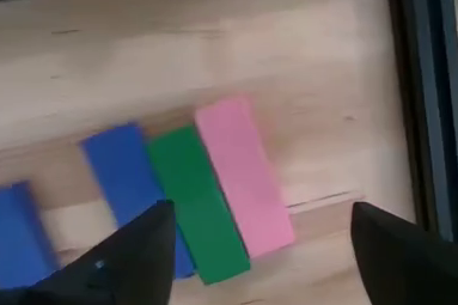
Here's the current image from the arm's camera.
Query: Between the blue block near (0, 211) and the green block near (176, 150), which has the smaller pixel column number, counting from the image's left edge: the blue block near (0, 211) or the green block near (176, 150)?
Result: the blue block
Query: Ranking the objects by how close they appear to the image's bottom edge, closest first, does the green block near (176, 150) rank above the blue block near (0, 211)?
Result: no
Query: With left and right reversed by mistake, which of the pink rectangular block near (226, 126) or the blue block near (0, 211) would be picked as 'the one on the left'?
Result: the pink rectangular block
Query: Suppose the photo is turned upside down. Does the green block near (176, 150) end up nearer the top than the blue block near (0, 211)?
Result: no
